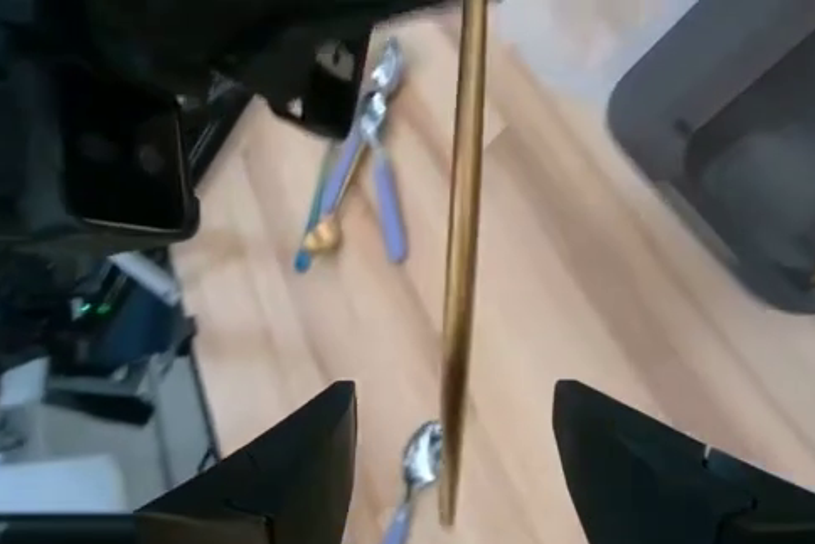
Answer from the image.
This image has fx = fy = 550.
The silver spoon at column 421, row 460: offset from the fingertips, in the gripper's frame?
Left: 0.2 cm / down: 20.5 cm / forward: 25.8 cm
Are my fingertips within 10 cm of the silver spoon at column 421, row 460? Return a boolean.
False
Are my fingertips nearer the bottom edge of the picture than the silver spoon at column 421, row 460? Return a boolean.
False
